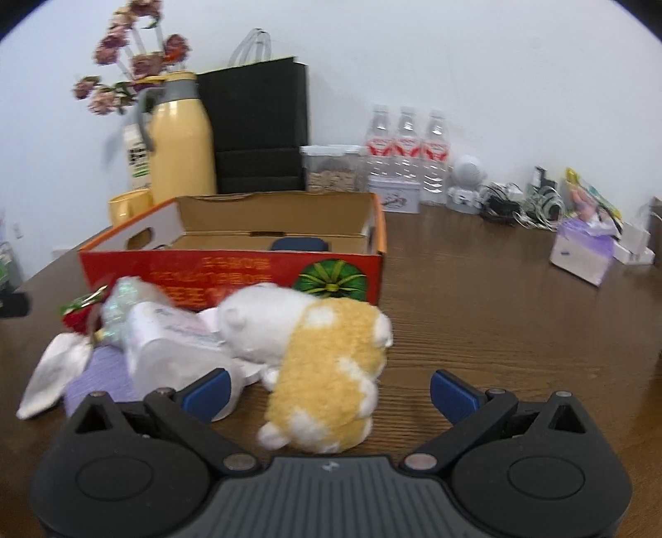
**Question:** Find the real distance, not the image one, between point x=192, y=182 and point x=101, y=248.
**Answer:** It comes to 10.9 inches.

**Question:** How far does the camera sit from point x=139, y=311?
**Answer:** About 6.9 inches.

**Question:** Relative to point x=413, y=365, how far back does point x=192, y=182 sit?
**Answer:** It's 11.3 inches deeper.

